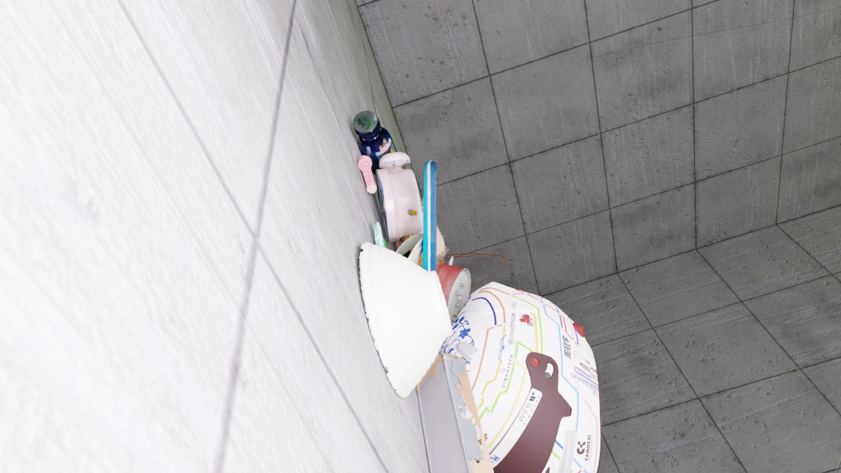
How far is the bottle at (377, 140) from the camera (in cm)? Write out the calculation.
Edge pixels: (356, 114), (385, 154)
Actual span ~ 8.2 cm
Span in pixels = sqrt((385 - 356)**2 + (154 - 114)**2) = 49 px
Focal length ~ 600 px
Depth = focal length * actual span / span in pixels = 600 * 8.2 / 49 = 100.4 cm
